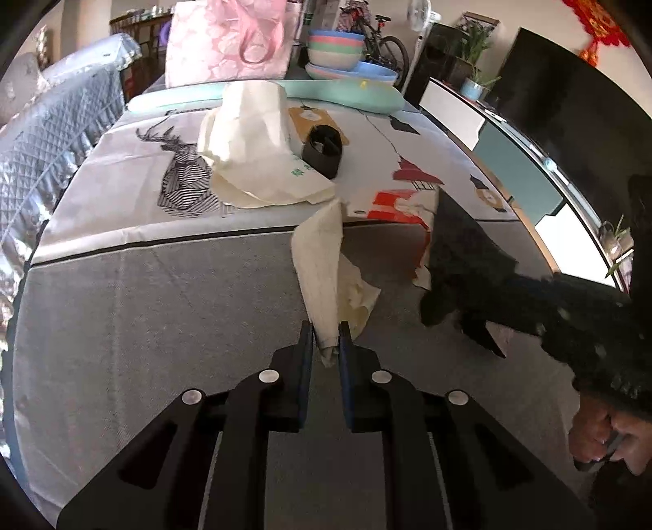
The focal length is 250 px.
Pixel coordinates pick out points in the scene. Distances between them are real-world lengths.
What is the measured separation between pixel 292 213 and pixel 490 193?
0.993ft

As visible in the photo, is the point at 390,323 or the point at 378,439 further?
the point at 390,323

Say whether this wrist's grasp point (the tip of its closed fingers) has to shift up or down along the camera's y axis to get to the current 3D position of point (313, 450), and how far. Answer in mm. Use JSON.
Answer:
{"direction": "down", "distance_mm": 59}

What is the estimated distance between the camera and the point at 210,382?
0.110 m

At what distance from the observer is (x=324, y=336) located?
10.8 centimetres

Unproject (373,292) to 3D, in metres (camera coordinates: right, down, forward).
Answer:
(0.030, 0.017, 0.158)

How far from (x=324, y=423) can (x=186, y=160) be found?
0.800 ft

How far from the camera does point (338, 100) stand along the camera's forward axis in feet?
1.108

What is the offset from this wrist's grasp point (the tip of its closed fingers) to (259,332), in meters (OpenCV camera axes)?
(-0.037, 0.002, 0.002)

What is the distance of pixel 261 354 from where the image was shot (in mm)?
125

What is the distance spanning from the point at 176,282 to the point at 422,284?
16.9 centimetres

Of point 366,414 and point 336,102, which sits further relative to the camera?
point 336,102

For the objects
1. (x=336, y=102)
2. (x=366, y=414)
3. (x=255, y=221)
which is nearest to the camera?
(x=366, y=414)

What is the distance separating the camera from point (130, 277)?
128mm

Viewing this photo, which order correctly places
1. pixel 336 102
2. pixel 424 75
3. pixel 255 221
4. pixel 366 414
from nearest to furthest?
pixel 366 414
pixel 255 221
pixel 336 102
pixel 424 75

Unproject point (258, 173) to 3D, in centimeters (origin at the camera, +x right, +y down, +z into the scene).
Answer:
(-5.7, -7.8, 19.7)

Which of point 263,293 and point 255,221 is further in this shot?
point 255,221

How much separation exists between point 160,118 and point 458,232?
37.4 cm

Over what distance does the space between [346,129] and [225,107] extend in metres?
0.178

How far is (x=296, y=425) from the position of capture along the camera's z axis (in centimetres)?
6.4

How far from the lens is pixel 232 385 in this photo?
112 millimetres

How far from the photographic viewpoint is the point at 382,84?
33.3 centimetres

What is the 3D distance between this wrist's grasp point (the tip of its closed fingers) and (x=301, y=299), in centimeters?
2.8

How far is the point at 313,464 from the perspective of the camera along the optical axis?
0.097 metres

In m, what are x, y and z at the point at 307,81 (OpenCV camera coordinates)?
(-0.031, -0.288, 0.315)

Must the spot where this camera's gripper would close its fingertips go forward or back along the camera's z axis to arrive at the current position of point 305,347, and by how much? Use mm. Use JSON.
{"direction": "back", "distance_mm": 35}

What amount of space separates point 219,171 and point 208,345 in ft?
0.458
